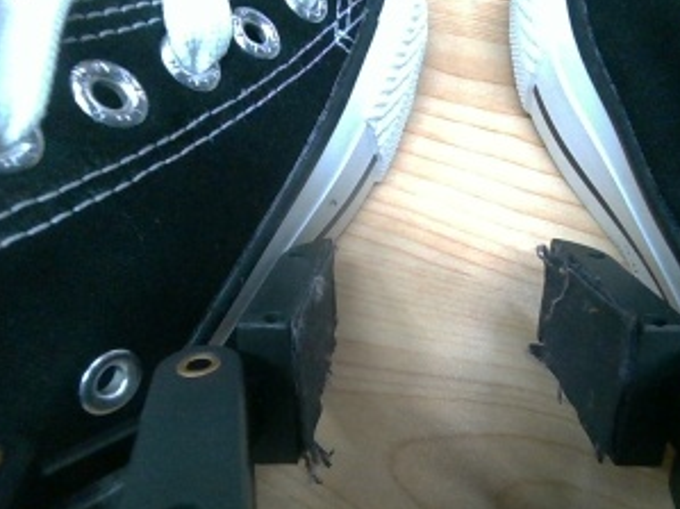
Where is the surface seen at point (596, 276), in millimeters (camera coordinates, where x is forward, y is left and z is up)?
(74, -41, -3)

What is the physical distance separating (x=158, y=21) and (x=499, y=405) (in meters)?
0.09

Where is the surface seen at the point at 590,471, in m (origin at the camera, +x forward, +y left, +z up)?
(0.090, -0.048, -0.042)

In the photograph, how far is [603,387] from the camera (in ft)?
0.22

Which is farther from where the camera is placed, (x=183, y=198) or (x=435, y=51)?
(x=435, y=51)

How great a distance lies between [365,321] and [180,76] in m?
0.06

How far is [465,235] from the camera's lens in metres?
0.12

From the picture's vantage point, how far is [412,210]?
0.411ft

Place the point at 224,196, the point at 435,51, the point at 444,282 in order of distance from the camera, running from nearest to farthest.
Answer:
the point at 224,196, the point at 444,282, the point at 435,51

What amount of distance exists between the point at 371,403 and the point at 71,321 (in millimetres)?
57

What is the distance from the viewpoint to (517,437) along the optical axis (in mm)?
95

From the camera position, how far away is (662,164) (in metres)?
0.09

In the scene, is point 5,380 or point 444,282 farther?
point 444,282

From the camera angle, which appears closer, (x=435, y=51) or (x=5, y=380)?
(x=5, y=380)

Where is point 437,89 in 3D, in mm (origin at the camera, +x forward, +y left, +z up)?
(147, -30, 50)

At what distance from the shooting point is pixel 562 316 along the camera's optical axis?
0.08 meters

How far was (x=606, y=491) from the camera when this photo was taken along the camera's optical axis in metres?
0.09

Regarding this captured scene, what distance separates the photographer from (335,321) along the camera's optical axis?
10.9 cm

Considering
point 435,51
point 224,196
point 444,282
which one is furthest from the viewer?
point 435,51

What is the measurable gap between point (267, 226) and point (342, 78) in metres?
0.04

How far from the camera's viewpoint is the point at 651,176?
93 mm

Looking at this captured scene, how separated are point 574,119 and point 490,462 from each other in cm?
7.8

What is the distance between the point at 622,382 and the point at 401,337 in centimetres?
5.1
